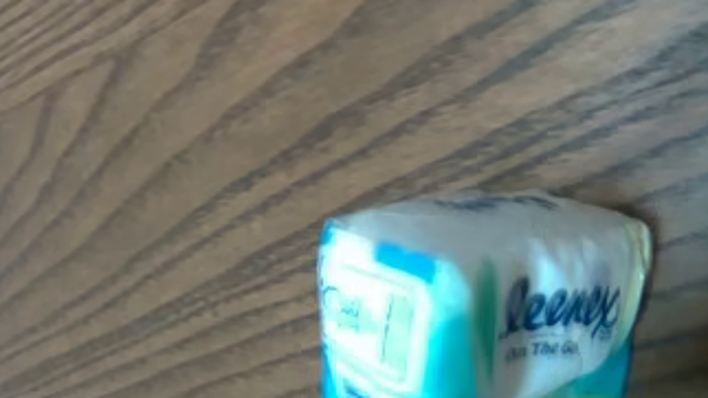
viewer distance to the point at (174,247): 18 centimetres
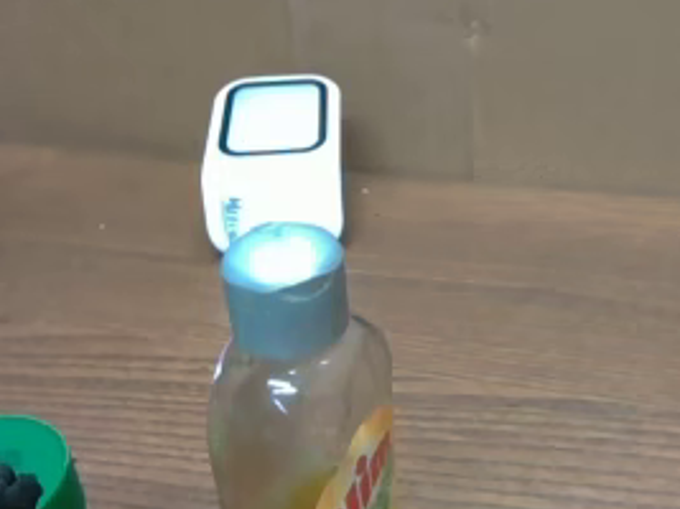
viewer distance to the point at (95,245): 61 centimetres
